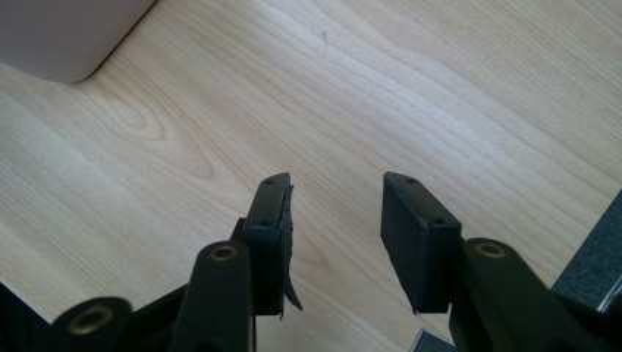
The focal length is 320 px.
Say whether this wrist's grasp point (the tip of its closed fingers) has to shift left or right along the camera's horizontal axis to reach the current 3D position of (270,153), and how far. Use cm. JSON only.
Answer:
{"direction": "left", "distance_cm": 3.1}

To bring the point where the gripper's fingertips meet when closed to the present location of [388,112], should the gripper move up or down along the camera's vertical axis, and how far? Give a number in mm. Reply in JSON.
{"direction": "up", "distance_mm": 42}

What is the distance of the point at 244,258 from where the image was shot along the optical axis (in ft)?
0.22

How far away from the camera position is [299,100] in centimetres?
18.1

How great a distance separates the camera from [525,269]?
0.06 metres

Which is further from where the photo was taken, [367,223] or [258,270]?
[367,223]

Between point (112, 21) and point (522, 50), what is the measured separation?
0.747 ft

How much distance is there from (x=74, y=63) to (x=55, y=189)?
0.238 ft

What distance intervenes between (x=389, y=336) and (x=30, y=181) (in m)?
0.22

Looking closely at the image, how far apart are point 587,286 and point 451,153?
3.183ft

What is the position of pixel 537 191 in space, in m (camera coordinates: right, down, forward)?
(0.123, 0.009, 0.172)

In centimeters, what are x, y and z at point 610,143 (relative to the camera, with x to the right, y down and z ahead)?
(16.4, -1.8, 17.3)

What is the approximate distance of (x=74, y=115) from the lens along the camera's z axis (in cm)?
18.6

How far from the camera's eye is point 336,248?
0.17 metres

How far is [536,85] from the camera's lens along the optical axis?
17.7cm

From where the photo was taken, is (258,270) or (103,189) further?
(103,189)

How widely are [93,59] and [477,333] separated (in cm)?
21.5

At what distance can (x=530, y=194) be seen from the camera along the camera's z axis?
0.17 meters

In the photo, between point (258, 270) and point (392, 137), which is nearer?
point (258, 270)

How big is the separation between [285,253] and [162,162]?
13.0 centimetres

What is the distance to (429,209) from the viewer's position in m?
0.08

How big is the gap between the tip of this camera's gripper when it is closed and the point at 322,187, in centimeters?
6.5

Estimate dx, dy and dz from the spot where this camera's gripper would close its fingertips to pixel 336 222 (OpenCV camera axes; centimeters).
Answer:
(0.6, 1.9, 6.3)

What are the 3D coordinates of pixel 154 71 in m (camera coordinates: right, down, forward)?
(-0.091, -0.061, 0.186)

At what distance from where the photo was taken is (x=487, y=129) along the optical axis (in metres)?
0.18
